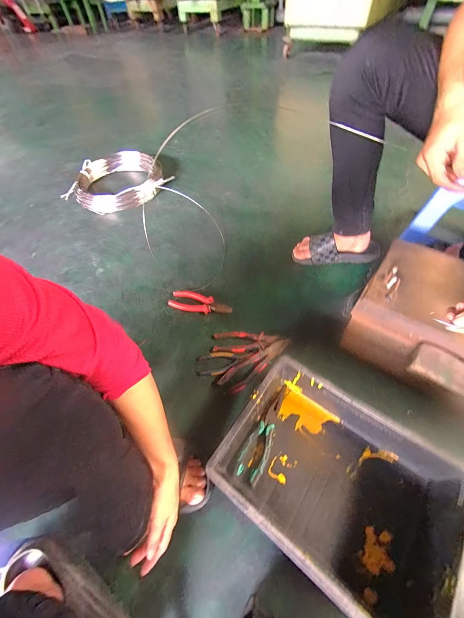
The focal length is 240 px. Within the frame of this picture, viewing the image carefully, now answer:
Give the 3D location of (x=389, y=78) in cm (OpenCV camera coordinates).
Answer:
(29.4, -43.1, 44.9)

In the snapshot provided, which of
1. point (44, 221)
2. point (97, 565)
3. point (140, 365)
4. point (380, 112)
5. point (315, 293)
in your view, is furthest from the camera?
point (44, 221)

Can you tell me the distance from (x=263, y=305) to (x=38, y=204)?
105.4 centimetres

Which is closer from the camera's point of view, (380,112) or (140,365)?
(140,365)

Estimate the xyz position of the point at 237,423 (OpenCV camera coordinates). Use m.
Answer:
(0.009, 0.201, 0.424)

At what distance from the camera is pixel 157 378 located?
0.592 meters

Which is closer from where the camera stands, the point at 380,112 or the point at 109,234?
the point at 380,112

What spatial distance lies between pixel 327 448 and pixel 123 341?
447 millimetres

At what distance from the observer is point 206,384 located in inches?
22.58

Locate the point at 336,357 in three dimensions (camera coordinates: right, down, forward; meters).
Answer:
(0.268, 0.124, 0.620)

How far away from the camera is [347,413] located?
1.514ft

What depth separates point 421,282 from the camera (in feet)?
1.528

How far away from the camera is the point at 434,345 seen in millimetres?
546

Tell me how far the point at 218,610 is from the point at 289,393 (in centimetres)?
36.1

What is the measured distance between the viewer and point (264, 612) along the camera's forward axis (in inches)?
14.67

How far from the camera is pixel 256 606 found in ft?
1.239

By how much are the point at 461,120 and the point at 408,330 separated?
406 millimetres

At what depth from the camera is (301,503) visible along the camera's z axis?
0.444 meters

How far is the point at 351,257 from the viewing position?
75.6cm

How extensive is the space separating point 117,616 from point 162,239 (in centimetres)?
93.5

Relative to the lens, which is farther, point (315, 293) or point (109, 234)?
point (109, 234)

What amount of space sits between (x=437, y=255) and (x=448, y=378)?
0.253 meters

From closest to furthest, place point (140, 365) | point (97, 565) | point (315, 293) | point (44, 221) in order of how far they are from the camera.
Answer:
point (140, 365) → point (97, 565) → point (315, 293) → point (44, 221)
